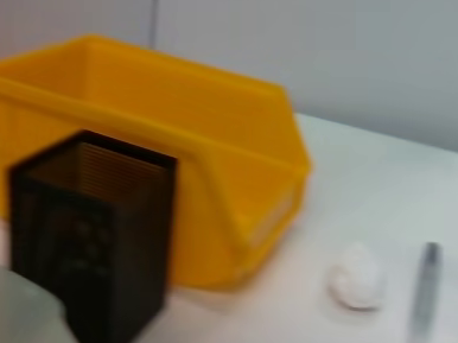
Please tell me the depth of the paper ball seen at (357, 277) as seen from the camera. Roughly 20.1 in.
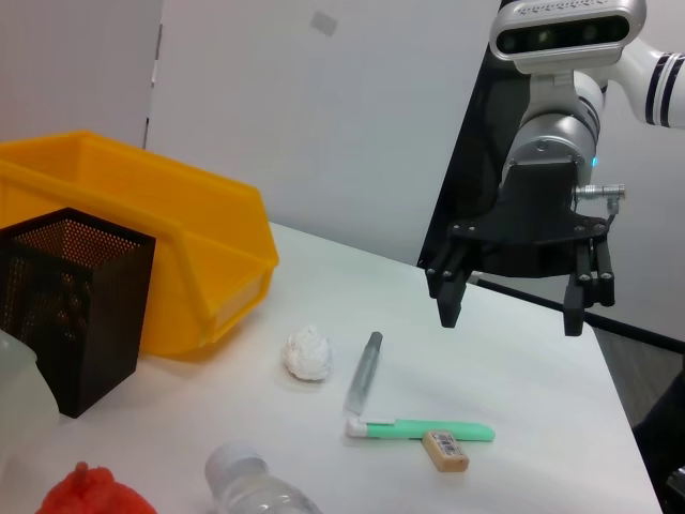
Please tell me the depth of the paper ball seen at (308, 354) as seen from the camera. Roughly 20.7 in.
